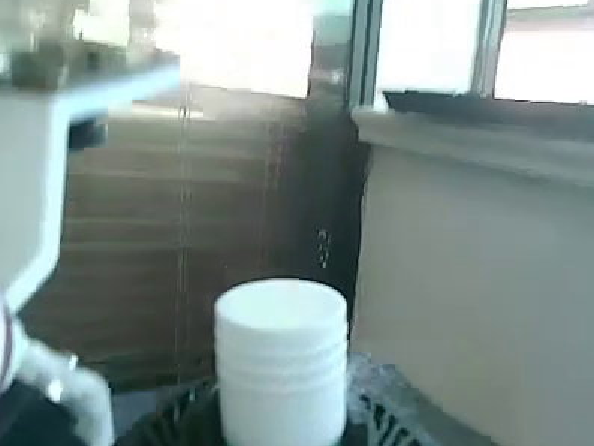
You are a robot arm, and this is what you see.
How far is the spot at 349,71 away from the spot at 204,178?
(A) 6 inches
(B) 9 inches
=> A
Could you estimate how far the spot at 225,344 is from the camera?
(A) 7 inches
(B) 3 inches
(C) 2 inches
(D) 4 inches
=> D
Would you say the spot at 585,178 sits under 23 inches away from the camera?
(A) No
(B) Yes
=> B
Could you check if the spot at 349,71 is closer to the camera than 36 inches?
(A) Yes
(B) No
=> A
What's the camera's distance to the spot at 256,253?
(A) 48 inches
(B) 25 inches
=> B
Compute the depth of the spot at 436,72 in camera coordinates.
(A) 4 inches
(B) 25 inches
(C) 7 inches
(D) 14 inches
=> B
